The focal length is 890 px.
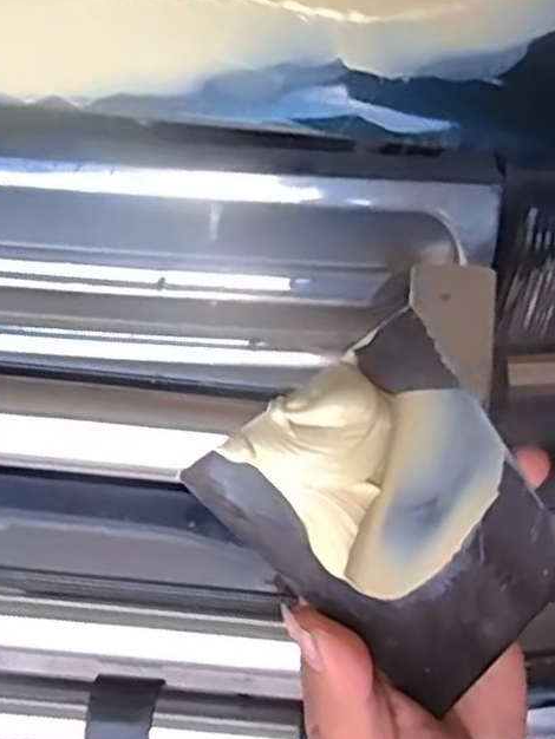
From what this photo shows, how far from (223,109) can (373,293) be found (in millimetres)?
156

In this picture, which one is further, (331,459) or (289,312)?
(289,312)

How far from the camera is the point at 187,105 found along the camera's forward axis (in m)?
0.385

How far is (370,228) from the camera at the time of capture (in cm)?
48.6

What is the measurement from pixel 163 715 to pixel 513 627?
1.297 feet

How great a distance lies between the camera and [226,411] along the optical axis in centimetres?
41.1

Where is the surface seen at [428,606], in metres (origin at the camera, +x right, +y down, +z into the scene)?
(0.047, 0.073, 0.271)

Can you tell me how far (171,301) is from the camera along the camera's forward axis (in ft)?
1.661

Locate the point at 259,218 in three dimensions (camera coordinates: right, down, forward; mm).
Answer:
(-9, -81, 489)

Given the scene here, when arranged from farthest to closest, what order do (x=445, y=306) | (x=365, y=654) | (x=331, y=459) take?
1. (x=445, y=306)
2. (x=365, y=654)
3. (x=331, y=459)

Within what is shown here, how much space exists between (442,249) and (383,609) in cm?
27.4

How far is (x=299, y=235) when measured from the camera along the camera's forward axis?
49.2 cm

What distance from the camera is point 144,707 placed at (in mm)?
618

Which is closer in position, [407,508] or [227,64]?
[407,508]

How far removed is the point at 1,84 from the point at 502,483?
263 millimetres

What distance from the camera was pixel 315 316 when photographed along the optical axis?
51.3cm

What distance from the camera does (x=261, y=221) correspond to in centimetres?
48.9

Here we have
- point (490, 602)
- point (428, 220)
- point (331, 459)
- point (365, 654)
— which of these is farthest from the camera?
point (428, 220)

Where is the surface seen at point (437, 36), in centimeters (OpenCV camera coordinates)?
(6.6, -13.7, 37.1)

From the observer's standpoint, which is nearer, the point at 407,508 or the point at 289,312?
the point at 407,508

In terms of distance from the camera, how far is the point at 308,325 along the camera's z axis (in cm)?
51.9

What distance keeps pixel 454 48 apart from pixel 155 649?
364 millimetres

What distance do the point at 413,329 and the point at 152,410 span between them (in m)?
0.200
